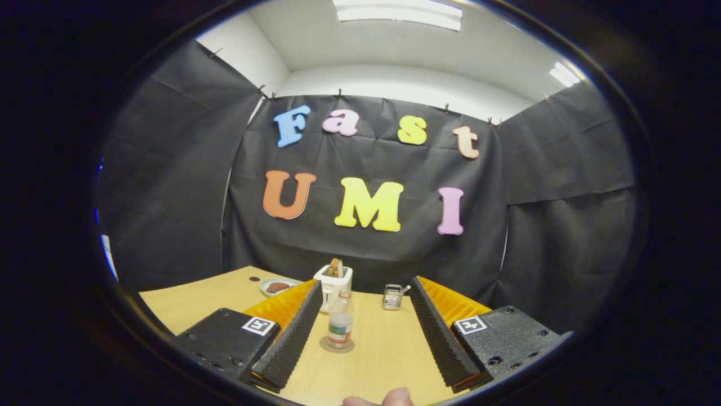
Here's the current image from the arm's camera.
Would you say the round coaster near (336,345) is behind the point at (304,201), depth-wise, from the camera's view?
no
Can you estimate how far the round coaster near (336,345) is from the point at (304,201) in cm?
About 83.0 centimetres, straight-line.
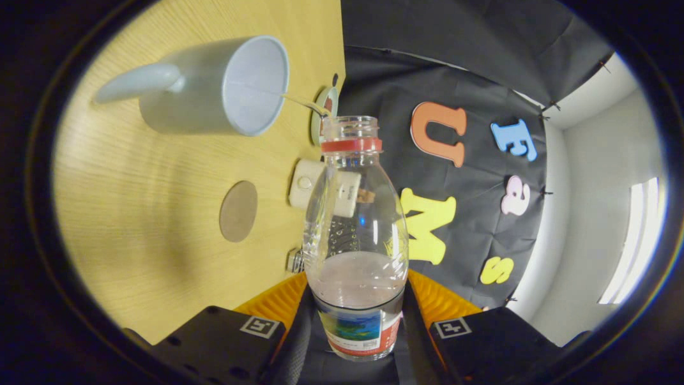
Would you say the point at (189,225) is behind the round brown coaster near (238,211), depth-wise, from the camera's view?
no
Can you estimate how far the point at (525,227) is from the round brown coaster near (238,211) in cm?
About 141.5 centimetres, straight-line.
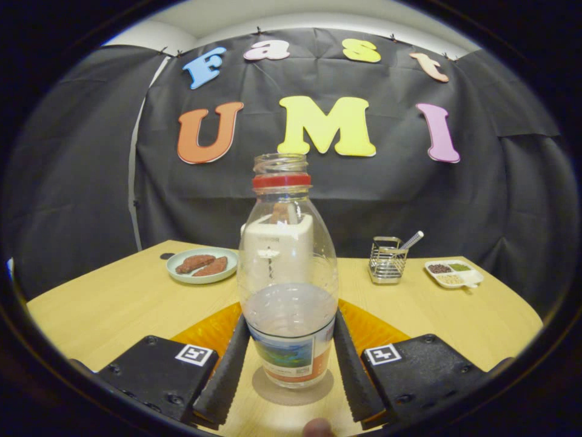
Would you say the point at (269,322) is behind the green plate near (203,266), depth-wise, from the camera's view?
no
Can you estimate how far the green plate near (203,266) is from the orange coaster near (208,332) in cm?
About 44.9 centimetres, straight-line.
